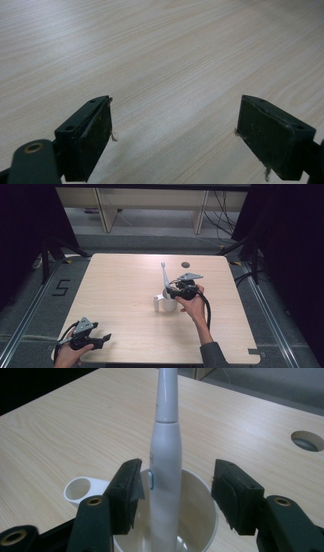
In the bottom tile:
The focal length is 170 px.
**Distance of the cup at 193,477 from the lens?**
13.2cm

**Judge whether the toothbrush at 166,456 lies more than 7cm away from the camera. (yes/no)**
Yes

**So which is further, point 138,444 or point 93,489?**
Point 138,444

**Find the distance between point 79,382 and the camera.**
44.8cm

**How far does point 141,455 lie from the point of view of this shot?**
27.6cm

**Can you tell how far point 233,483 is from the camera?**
7.6cm

